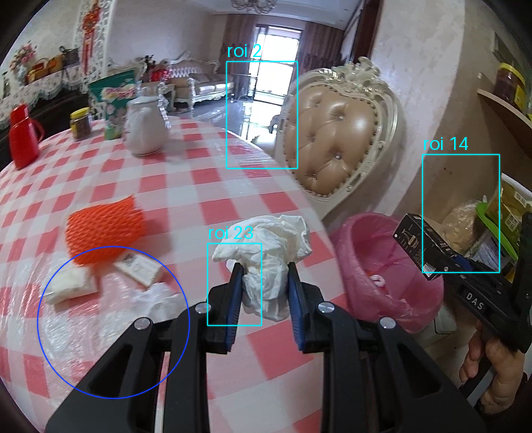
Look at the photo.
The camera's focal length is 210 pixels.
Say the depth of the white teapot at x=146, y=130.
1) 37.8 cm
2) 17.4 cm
1

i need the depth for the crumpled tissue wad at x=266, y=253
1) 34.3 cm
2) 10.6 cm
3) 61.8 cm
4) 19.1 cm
2

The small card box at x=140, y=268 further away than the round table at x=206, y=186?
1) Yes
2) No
2

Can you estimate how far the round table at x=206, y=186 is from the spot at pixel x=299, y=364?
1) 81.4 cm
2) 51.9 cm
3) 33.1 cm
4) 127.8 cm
3

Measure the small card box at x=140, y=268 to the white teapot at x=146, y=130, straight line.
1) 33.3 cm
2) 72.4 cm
1

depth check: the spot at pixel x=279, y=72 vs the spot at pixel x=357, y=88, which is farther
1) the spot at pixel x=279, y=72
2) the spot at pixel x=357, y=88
1

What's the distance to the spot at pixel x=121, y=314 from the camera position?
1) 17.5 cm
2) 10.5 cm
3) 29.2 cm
1

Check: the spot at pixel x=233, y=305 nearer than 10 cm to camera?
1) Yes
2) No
1

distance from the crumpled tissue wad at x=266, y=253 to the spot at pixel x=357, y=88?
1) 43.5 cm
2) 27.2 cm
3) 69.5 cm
3

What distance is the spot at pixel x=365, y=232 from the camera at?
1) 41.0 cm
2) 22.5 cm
1

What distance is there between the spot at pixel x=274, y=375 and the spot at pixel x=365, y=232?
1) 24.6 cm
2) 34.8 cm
2

